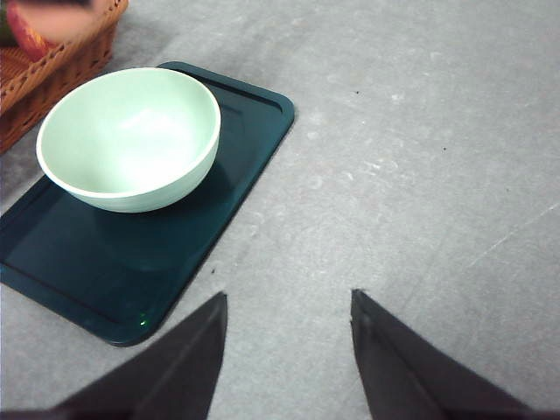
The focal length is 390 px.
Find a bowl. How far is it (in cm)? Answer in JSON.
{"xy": [129, 137], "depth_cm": 34.9}
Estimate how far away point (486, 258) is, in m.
0.309
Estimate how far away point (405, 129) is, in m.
0.384
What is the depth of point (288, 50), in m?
0.450
